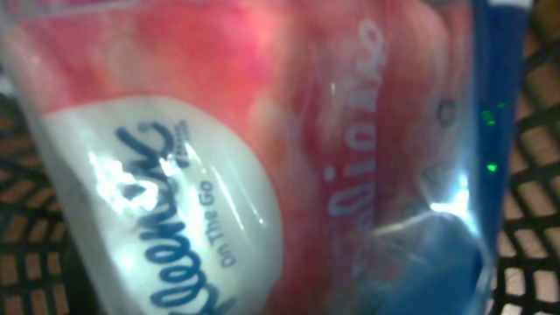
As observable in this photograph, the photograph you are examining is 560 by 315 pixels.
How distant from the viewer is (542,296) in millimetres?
214

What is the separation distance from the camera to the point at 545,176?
7.96 inches

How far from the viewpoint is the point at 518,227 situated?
229 mm

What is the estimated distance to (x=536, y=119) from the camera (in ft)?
0.641

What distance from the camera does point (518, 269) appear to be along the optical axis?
233mm

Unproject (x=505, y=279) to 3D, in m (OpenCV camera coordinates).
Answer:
(0.192, 0.104, 0.240)

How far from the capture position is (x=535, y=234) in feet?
0.721

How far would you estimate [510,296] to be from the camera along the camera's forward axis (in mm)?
233

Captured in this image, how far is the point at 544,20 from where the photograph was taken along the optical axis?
17.6cm

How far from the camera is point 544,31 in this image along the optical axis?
17.8cm

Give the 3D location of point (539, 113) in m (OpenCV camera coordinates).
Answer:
(0.178, -0.031, 0.193)
